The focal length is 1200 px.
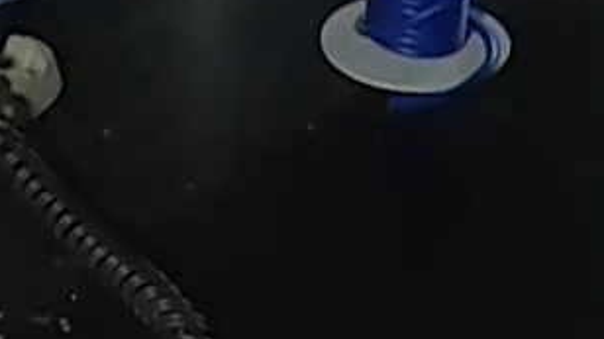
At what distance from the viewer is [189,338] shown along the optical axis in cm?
38.7

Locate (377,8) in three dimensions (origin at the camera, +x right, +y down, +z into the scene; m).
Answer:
(0.035, -0.074, 0.552)

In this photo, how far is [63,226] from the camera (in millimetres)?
440

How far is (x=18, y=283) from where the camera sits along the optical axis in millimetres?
426

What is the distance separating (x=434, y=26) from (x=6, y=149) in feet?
0.666

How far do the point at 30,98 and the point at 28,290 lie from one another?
11.6cm

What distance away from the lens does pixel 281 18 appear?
0.602m

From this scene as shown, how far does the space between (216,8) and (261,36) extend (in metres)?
0.035

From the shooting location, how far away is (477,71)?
21.31 inches

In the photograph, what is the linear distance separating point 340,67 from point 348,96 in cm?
1.9

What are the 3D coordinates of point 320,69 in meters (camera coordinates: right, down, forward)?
(0.009, -0.047, 0.565)

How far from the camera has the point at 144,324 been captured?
402 mm

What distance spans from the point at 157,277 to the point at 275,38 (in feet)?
0.704

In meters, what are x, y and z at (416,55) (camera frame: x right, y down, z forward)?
(0.052, -0.052, 0.552)

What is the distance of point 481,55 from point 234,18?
13.3 centimetres

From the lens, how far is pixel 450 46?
554mm

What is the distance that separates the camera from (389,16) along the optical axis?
0.549m

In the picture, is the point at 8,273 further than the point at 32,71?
No

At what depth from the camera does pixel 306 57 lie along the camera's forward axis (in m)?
0.570
